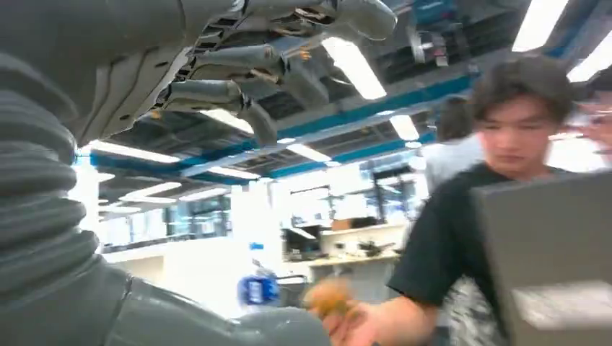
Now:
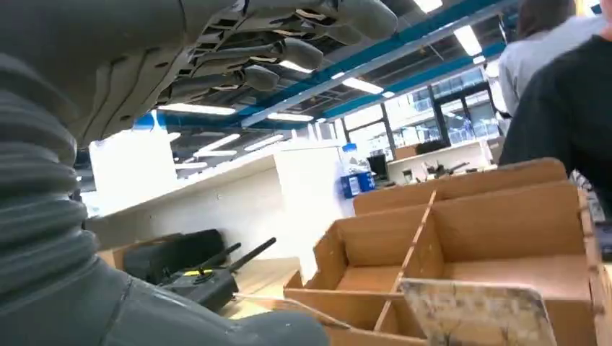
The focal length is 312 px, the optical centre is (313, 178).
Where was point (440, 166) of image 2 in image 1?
[370, 243]
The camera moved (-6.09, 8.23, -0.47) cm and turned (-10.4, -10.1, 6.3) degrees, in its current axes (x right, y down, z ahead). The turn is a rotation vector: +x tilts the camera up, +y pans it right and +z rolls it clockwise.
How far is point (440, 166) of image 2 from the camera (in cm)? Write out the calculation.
Same point in image 1: (370, 243)
Lens distortion: small
Without the rotation = (370, 243) rotated by (10.4, 10.1, -6.3) degrees = (432, 177)
Disparity in y = 177 - 166 = 11 px
Pixels from centre = 177 - 178 = -1 px
Depth = (focal length * move down - pixels from centre * move ahead) / disparity = (312 * 8.23 - (-1) * (-0.47)) / 11 = (2567.76 - 0.47) / 11 = 2567.29 / 11 = 233.4 cm
